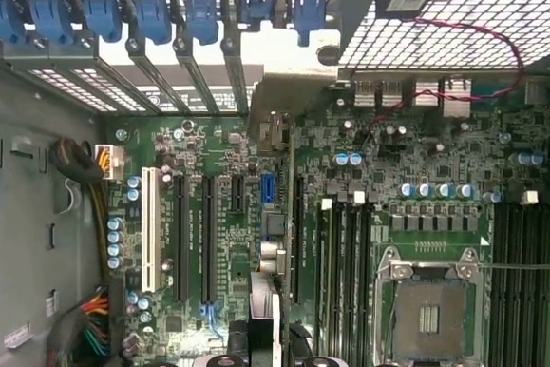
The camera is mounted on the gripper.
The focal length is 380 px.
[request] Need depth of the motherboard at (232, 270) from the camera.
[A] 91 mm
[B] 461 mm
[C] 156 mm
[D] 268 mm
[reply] D
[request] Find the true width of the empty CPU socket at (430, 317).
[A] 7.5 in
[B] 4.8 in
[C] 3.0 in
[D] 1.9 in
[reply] D
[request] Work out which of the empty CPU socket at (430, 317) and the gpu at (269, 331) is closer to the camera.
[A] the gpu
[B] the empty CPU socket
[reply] A
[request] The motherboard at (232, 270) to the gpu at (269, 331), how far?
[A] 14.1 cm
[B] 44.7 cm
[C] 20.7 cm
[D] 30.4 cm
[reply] A
